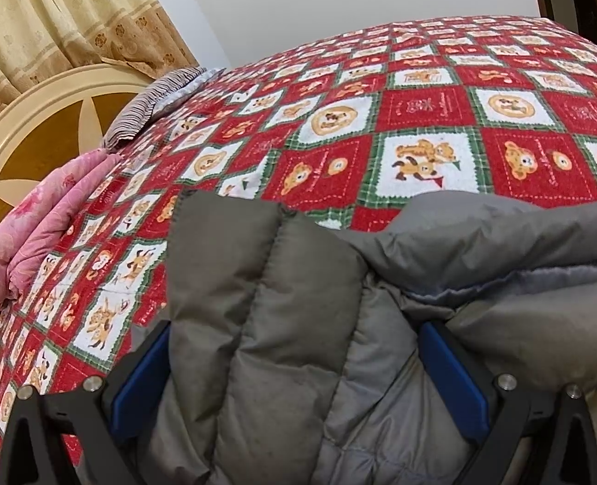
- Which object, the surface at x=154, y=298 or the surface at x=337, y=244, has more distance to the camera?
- The surface at x=154, y=298
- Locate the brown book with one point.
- Not in the image
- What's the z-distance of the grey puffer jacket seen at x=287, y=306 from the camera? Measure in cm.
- 8.9 cm
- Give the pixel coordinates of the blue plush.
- Not in this picture
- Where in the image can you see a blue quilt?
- Not in view
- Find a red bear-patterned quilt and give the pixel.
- x=434, y=112
